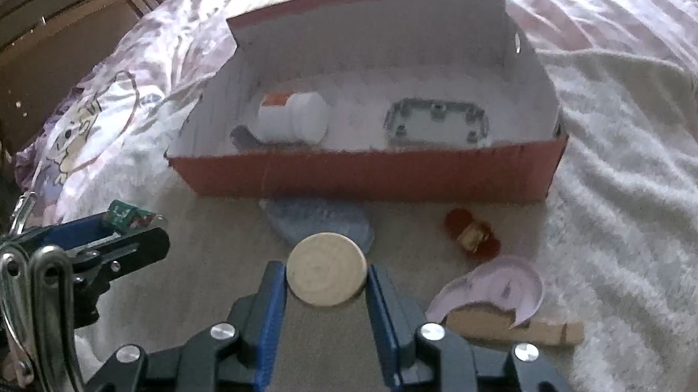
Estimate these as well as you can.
With fingers that open to 1 cm, is the round beige disc narrow enough for the gripper to close around it? True or false?

False

which direction in depth does the white bottle travel to get to the round beige disc: farther from the camera or closer to it?

closer

To head to the white bottle, should the round beige disc move down or up in the image?

up

